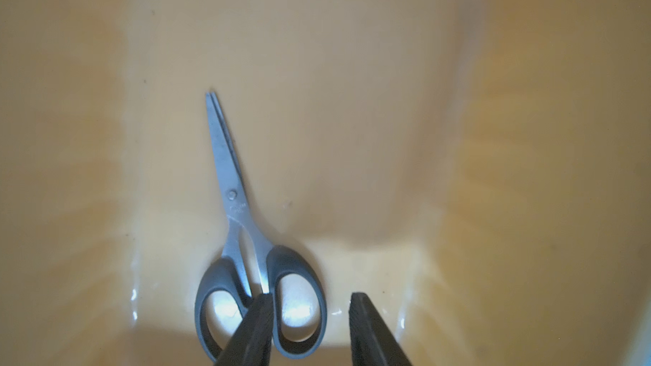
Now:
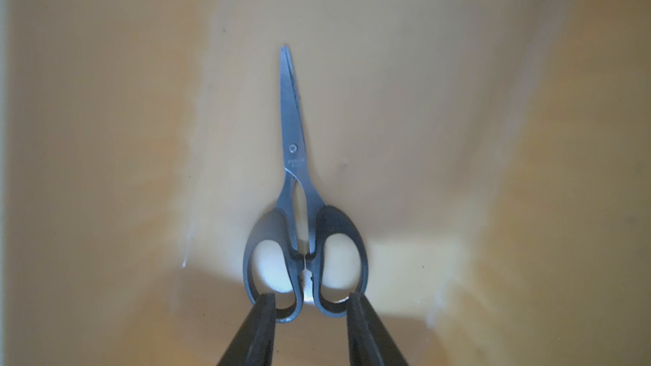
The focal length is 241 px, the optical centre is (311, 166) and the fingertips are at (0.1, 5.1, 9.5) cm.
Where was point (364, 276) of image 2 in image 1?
[323, 312]
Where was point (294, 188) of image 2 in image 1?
[239, 232]
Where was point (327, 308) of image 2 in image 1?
[289, 350]
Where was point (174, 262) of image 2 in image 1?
[122, 325]
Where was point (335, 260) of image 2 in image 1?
[292, 300]
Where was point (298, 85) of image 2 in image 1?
[230, 128]
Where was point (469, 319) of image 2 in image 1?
[440, 325]
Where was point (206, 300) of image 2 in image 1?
[161, 359]
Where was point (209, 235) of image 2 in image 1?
[156, 292]
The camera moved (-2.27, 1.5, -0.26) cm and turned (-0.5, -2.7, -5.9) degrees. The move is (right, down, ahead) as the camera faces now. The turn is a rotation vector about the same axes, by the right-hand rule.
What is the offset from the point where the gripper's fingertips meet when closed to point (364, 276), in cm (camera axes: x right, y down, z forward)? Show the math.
Same point in image 1: (323, 312)
Lens distortion: small
Corrected for the turn = (323, 312) rotated by (0.5, 2.7, 5.9) degrees = (319, 310)
Parallax in x = 319 - 364 = -45 px
Pixels from centre = 319 - 311 = 8 px
Depth = (focal length * move right - pixels from centre * move ahead) / parallax = (241 * (-2.27) - 8 * (-0.26)) / (-45) = (-547.07 - (-2.08)) / (-45) = -544.99 / (-45) = 12.1 cm
Right of the camera ≈ 2.7 cm
Down from the camera ≈ 5.2 cm
Offset = (right, down, depth) - fingertips = (2.7, 5.2, 12.1) - (0.1, 5.1, 9.5) = (2.6, 0.1, 2.6) cm
If I closed now, would that point be between the fingertips? no
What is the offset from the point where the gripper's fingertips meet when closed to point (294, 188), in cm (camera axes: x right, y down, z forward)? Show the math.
Same point in image 1: (239, 232)
Lens distortion: small
Corrected for the turn = (239, 232) rotated by (0.5, 2.7, 5.9) degrees = (245, 222)
Parallax in x = 245 - 294 = -49 px
Pixels from centre = 245 - 311 = -66 px
Depth = (focal length * move right - pixels from centre * move ahead) / parallax = (241 * (-2.27) - (-66) * (-0.26)) / (-49) = (-547.07 - 17.16) / (-49) = -564.23 / (-49) = 11.5 cm
Right of the camera = (x - centre x) * depth / focal length = (294 - 311) * 11.5 / 241 = -0.8 cm
Down from the camera = (y - centre y) * depth / focal length = (188 - 166) * 11.5 / 241 = 1.0 cm
Offset = (right, down, depth) - fingertips = (-0.8, 1.0, 11.5) - (0.1, 5.1, 9.5) = (-0.9, -4.1, 2.0) cm
If I closed now, would that point be between the fingertips? no
